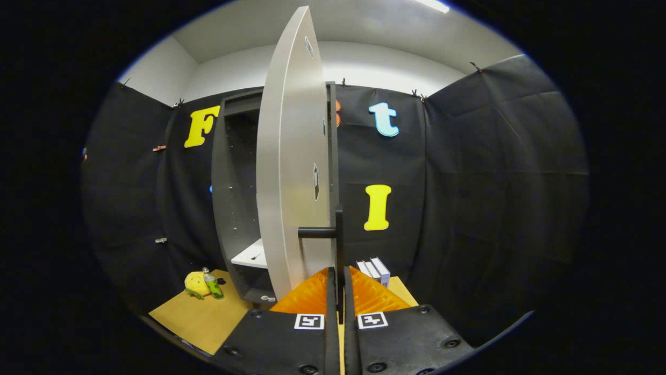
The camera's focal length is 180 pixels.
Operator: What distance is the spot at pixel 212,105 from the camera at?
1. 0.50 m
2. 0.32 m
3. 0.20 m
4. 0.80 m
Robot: 4. 0.80 m
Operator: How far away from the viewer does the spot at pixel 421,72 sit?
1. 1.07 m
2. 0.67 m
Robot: 1. 1.07 m
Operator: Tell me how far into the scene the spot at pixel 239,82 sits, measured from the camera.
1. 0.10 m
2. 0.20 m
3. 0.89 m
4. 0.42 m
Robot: 3. 0.89 m
